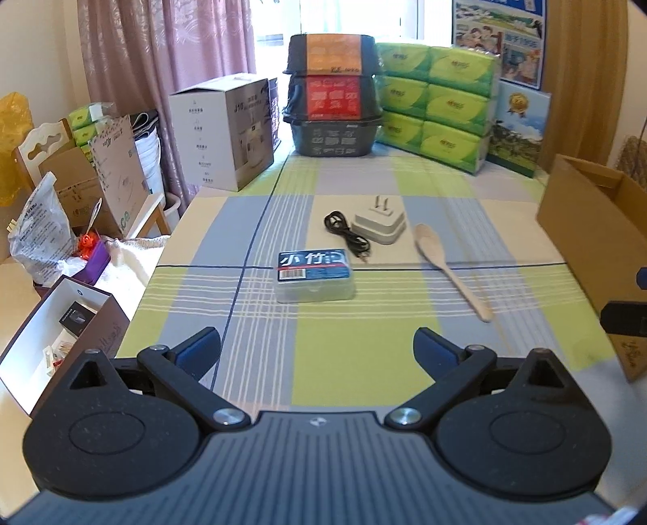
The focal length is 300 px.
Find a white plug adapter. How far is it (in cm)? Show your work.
Pixel: (380, 223)
Endpoints: (361, 210), (402, 231)
Apparent size = sqrt((402 - 361)^2 + (231 - 210)^2) = 46 px
Actual size ≈ 6.2 cm
Depth = focal length * actual size / apparent size = 300 * 6.2 / 46 = 40.4 cm
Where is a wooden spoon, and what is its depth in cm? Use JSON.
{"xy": [428, 239], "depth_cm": 37.3}
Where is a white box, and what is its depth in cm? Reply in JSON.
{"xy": [221, 119], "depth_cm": 42.2}
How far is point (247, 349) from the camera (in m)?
0.276
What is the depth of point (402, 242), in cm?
39.4
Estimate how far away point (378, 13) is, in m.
1.284
